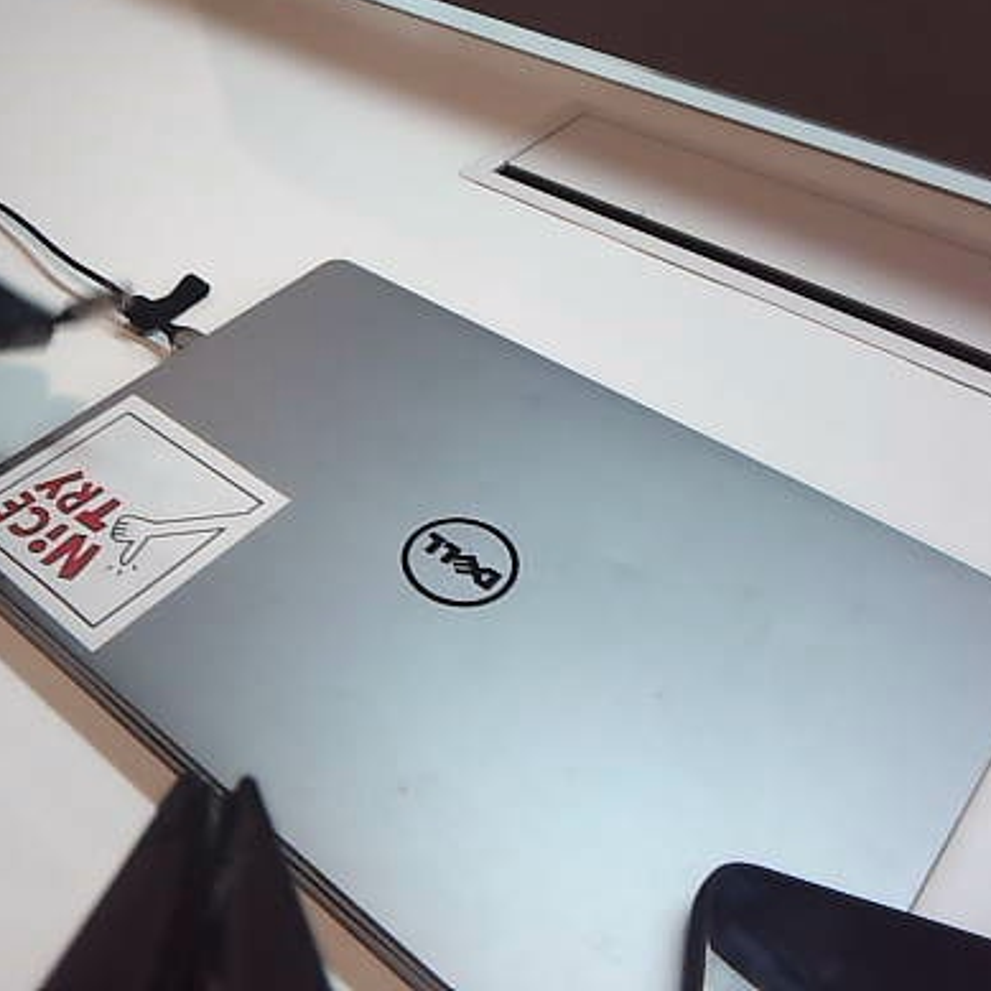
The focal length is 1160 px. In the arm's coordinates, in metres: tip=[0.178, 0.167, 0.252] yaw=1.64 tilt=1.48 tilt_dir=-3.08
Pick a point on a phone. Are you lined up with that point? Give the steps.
Phone: at (826, 938)
Going straight down, the gripper lands: below the image
Error right in the image ~ 0.136 m
Error up in the image ~ 0.096 m
Image right, in the arm's axes = (cos(yaw), sin(yaw)) = (cos(1.64), sin(1.64)) = (-0.069, 0.998)
Image up, in the arm's axes = (-sin(yaw), cos(yaw)) = (-0.998, -0.069)
Move = error right * image right + error up * image up = 0.136 * (-0.069, 0.998) + 0.096 * (-0.998, -0.069) = (-0.105, 0.129) m
New position = tip + move = (0.178, 0.167) + (-0.105, 0.129) = (0.073, 0.296) m
Length of the move = sqrt((-0.105)**2 + 0.129**2) = 0.166 m
Lined up (within 0.02 m)? 0.166 >= 0.02, so no
